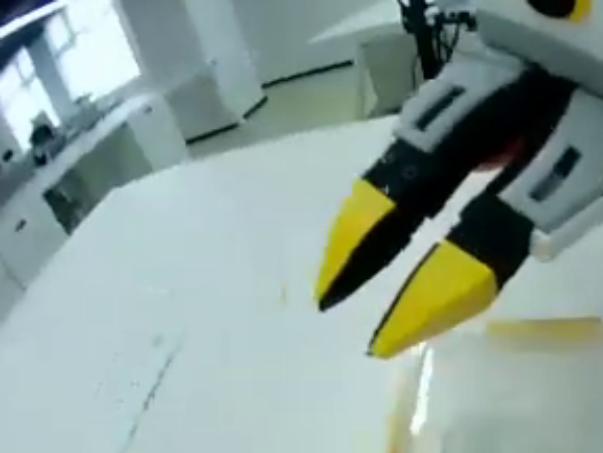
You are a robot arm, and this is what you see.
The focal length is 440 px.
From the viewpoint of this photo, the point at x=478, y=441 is 17.6 cm away.
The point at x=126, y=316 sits 26.2 cm from the camera.
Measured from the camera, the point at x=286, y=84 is 245.2 cm away.
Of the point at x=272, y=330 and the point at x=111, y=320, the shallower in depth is the point at x=272, y=330.
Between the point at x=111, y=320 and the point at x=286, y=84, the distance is 235.1 cm.
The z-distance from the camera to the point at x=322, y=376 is 21.1 cm.
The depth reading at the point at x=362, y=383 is 20.3 cm.
